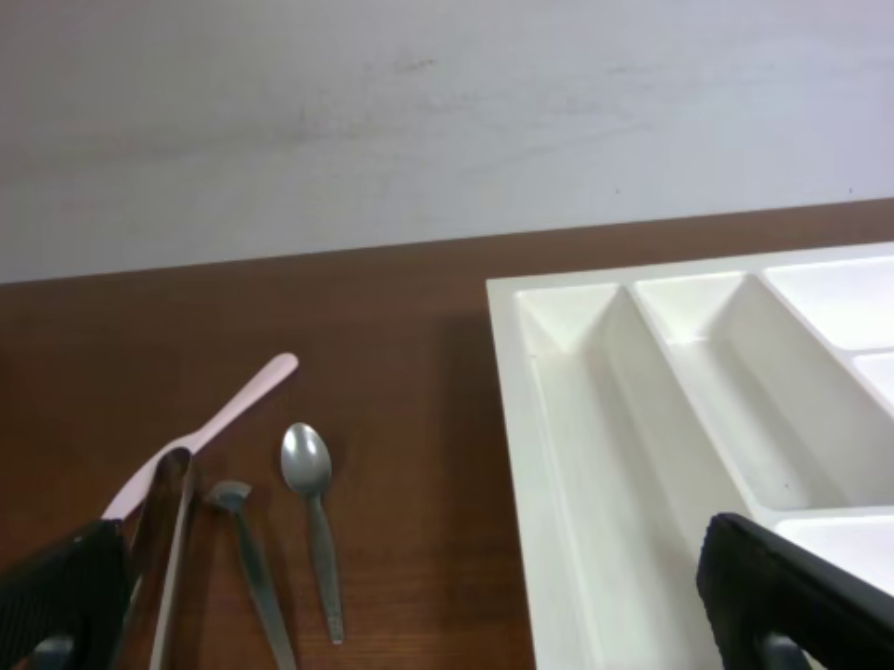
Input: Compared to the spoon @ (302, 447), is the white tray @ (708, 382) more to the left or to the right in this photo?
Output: right
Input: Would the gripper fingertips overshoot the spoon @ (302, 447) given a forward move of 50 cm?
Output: yep
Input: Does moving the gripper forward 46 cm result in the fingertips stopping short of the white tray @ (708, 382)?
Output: nope
